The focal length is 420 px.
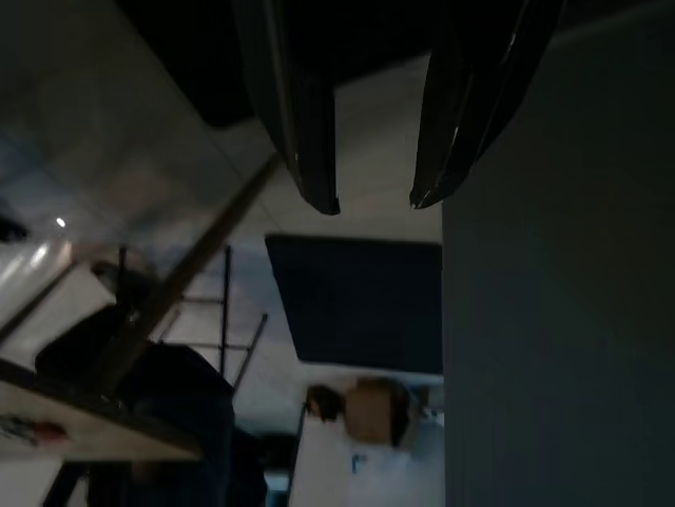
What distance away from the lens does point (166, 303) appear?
65.6 cm

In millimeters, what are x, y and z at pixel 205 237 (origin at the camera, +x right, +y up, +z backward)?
(-232, 38, -752)

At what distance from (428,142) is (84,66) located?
1019 mm

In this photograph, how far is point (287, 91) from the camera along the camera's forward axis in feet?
0.23

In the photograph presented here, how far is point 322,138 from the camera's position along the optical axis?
78 millimetres

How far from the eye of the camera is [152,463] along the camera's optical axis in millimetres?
970

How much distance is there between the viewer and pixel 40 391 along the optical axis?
446mm

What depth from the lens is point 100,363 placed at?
22.80 inches

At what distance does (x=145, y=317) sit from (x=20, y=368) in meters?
0.20

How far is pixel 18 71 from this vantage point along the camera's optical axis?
895 mm

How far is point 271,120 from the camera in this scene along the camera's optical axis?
81 mm

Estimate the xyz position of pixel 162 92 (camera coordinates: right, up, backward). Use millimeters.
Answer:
(-367, 355, -893)

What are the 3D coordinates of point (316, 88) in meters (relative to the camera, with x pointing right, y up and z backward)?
(-0.003, 0.028, -0.068)

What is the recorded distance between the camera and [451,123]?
0.253ft

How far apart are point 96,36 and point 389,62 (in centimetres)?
58.1
